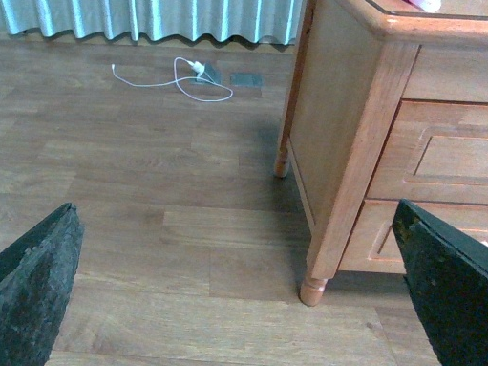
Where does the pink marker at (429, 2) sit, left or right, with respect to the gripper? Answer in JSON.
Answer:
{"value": "right"}
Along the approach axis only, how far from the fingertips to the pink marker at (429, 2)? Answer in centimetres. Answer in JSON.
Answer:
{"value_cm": 31.5}
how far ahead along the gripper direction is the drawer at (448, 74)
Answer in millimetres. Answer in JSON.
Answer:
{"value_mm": 309}
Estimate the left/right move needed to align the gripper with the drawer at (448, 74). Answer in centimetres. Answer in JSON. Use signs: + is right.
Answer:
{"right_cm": 26.1}
